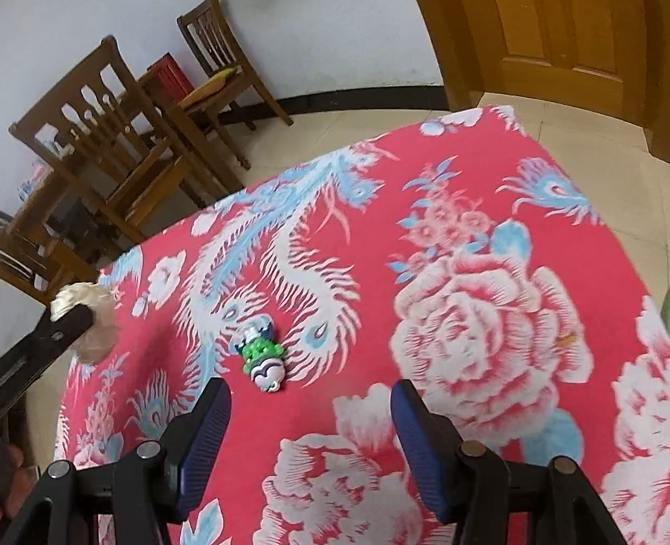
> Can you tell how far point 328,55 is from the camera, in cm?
Looks like 133.3 cm.
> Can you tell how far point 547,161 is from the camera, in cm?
Looks like 21.8 cm.
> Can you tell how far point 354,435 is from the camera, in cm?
Looks like 16.1 cm.
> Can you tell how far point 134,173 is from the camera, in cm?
Looks like 90.3 cm.
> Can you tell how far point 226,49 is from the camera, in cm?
Looks like 139.2 cm.
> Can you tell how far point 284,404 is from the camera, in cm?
Looks like 18.7 cm.
